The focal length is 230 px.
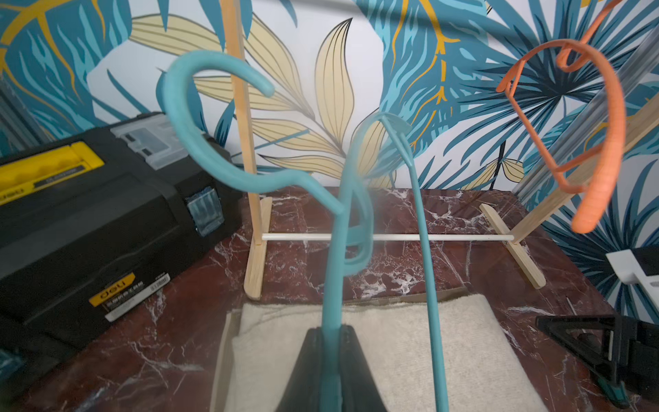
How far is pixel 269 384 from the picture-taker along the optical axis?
11.91 inches

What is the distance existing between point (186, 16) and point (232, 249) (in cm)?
37.0

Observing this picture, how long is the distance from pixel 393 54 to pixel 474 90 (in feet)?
0.690

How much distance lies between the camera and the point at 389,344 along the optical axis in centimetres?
35.5

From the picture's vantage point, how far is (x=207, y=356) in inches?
13.25

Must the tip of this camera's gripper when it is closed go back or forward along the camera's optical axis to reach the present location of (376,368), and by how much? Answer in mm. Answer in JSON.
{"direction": "forward", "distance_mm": 237}

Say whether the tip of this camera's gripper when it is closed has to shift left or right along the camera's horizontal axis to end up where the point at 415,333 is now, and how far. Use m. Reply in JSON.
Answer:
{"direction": "right", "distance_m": 0.141}

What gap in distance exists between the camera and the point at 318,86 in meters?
0.454

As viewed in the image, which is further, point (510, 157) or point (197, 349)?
point (510, 157)

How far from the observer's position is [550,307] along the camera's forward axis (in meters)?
0.469

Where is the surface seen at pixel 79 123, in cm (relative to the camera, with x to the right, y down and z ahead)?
(-47.5, -14.6, 43.9)

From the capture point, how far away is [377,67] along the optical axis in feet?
1.469

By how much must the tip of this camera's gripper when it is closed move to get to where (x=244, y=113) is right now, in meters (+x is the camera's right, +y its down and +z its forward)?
(-0.101, -0.153, 0.182)

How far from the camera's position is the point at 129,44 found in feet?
1.218

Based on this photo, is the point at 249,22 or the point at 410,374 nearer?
the point at 410,374

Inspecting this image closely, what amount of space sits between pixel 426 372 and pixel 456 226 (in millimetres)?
351

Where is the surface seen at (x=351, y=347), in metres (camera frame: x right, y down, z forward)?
(0.008, 0.046, 0.079)

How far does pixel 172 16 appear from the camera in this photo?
35.7cm

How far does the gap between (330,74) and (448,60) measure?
23.6 cm

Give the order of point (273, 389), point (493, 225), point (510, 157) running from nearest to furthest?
1. point (273, 389)
2. point (493, 225)
3. point (510, 157)

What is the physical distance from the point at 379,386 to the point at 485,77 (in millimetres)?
579

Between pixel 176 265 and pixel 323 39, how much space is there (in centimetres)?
44.0

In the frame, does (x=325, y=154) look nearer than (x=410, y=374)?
No

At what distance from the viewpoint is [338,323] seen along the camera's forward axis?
0.299 feet

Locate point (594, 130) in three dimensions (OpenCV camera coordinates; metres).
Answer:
(0.655, -0.173, 0.567)

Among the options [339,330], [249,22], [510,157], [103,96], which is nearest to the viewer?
[339,330]

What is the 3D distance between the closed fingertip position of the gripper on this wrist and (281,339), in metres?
0.287
